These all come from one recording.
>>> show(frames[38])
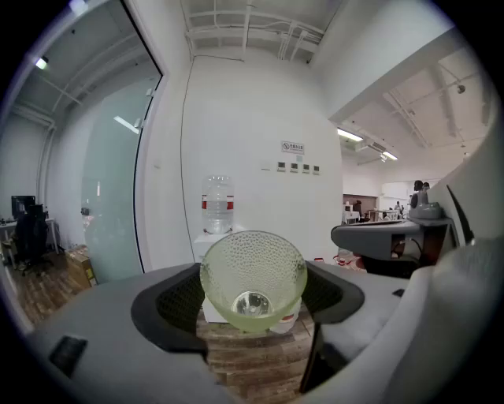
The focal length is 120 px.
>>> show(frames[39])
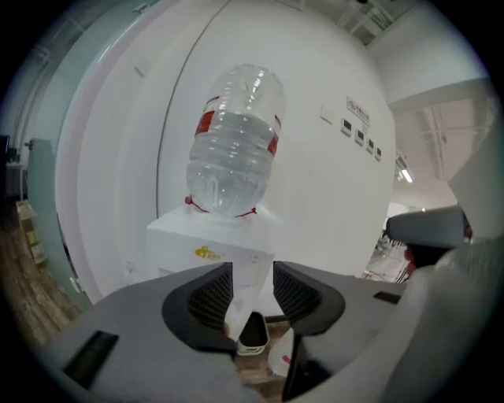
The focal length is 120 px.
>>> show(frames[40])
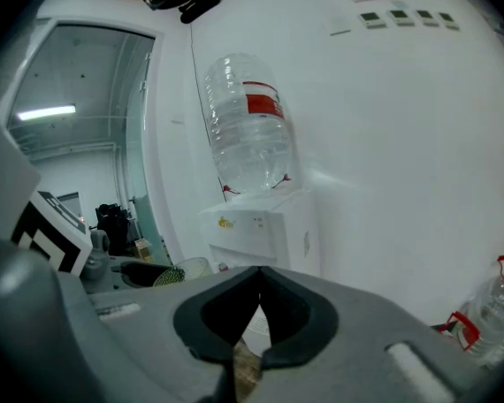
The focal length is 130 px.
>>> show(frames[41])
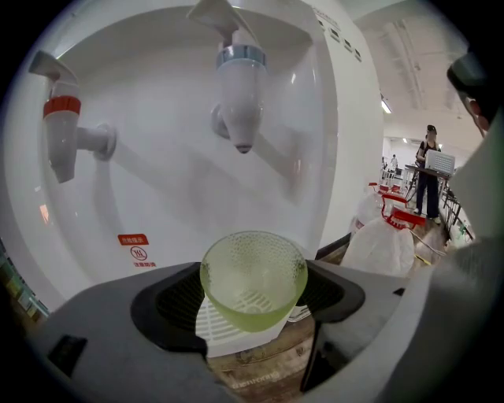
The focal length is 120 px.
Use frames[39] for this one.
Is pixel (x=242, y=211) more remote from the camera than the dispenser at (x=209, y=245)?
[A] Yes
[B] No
[A]
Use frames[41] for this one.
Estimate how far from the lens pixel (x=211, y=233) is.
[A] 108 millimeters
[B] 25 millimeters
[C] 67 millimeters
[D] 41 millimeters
[A]
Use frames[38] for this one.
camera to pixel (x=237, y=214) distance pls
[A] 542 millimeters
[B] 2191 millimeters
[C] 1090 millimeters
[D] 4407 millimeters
[C]
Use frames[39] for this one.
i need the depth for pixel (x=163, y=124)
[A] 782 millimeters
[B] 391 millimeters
[B]
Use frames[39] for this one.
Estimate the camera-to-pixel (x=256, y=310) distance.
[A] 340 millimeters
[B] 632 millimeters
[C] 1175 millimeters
[B]
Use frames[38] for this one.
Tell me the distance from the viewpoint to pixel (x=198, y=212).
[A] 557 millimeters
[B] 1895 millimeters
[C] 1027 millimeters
[C]
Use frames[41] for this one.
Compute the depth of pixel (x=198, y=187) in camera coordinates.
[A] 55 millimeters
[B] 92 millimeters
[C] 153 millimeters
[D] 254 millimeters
[B]
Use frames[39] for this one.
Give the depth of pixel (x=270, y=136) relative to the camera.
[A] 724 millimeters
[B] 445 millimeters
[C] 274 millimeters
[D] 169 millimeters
[C]
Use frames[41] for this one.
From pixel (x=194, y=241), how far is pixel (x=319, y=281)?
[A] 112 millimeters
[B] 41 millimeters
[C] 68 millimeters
[A]
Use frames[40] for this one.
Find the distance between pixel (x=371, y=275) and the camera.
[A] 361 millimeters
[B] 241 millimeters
[A]
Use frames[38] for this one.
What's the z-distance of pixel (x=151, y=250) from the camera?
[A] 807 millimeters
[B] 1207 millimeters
[A]
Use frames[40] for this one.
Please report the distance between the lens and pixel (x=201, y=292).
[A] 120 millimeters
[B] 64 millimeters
[B]
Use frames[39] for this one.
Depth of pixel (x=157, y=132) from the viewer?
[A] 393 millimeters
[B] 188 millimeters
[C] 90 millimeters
[A]
